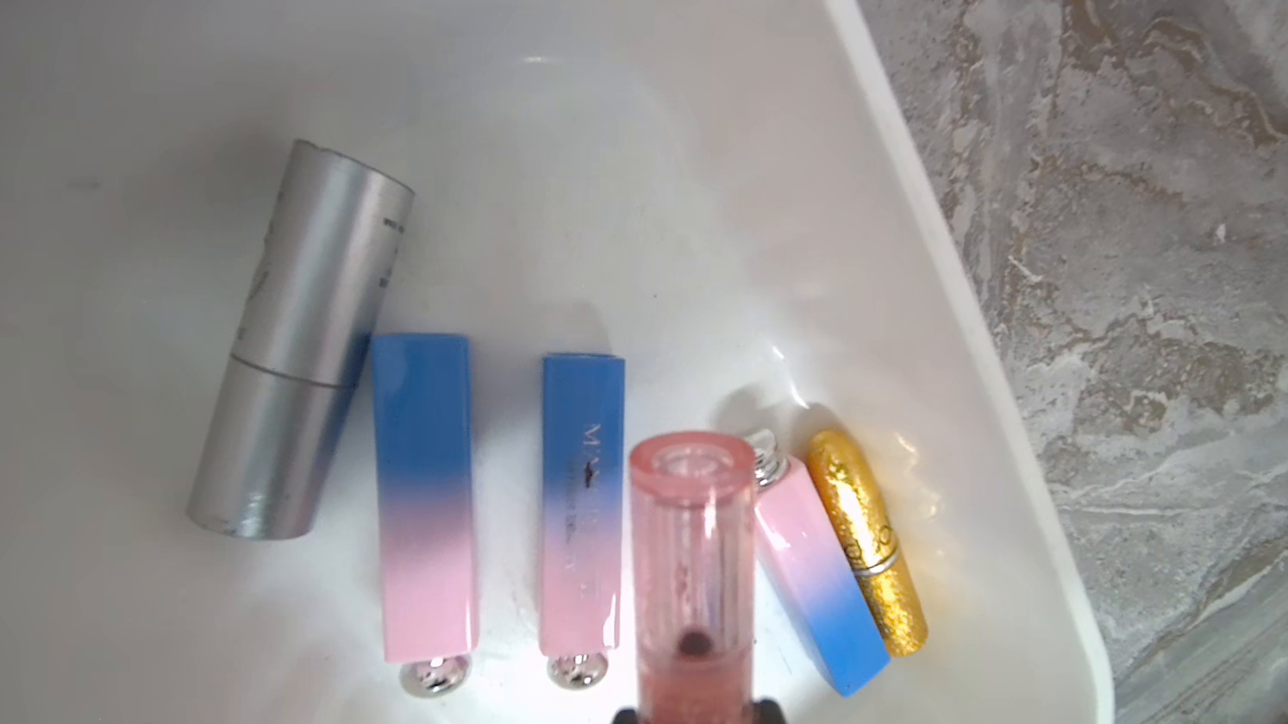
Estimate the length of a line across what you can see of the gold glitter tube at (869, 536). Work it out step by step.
Actual size ≈ 7.6 cm
Opposite edges: (822, 431), (919, 649)
Size in pixels = √((919 - 822)² + (649 - 431)²) = 239 px
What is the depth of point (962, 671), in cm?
18.5
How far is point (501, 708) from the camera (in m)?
0.158
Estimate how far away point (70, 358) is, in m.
0.117
